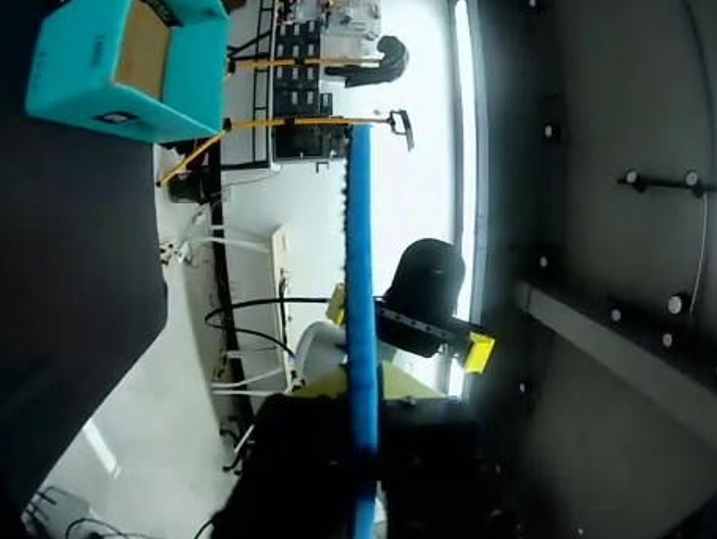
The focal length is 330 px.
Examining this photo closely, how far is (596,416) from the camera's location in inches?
93.43

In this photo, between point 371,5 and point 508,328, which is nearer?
point 371,5

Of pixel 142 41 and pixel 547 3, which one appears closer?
pixel 142 41

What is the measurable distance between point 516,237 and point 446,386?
1.911 metres

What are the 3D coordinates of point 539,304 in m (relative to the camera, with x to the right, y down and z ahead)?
(1.777, 0.374, 2.916)

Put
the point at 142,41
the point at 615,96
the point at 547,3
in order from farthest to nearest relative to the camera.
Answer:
the point at 547,3
the point at 615,96
the point at 142,41

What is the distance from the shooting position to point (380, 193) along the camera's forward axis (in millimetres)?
3131

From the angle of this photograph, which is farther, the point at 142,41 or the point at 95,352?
the point at 142,41

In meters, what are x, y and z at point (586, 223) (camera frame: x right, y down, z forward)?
(2.160, -0.403, 2.582)

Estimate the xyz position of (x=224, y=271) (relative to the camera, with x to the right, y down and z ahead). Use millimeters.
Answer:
(-1354, 38, 3175)

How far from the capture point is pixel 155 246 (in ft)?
1.998

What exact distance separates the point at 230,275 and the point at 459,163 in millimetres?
2599

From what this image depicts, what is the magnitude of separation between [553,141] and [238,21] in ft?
11.182

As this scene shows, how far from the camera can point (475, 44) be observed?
2486 millimetres

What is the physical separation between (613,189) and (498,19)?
2137 mm

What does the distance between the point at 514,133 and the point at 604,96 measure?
106.7 centimetres

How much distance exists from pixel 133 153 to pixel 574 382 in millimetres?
3748

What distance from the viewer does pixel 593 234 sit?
251.8 cm

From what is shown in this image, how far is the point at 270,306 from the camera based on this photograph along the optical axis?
328.8cm

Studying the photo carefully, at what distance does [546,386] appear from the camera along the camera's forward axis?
3.195 m

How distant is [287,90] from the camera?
2383 mm

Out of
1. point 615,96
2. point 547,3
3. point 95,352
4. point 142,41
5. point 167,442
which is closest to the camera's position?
point 95,352

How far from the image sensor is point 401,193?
3.167 meters
